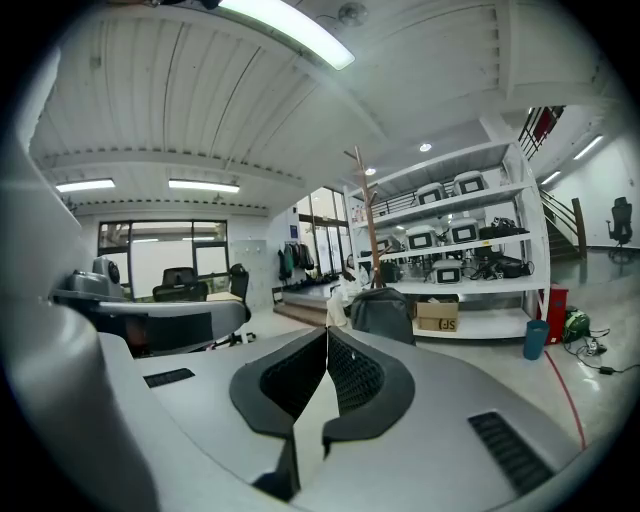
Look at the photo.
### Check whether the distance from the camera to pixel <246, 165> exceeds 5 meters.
no

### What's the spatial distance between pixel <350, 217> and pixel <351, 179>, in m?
5.447 meters

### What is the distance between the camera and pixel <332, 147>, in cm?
214.2 centimeters

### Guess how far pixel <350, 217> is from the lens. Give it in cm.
183.0 centimeters

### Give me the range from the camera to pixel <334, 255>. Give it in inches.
264.8 inches

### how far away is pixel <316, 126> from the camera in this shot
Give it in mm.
1671 millimeters

